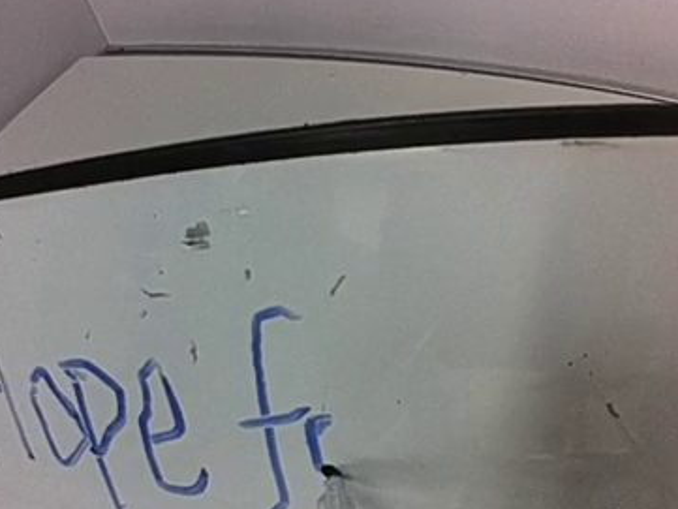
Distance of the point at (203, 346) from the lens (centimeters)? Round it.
14 centimeters
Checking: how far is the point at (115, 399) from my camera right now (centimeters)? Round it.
15 centimeters
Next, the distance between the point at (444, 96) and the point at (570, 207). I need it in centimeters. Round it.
40 centimeters
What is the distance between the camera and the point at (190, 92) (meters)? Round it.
0.58 meters
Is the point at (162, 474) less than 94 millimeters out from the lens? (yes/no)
No
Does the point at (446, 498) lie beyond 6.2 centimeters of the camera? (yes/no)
Yes
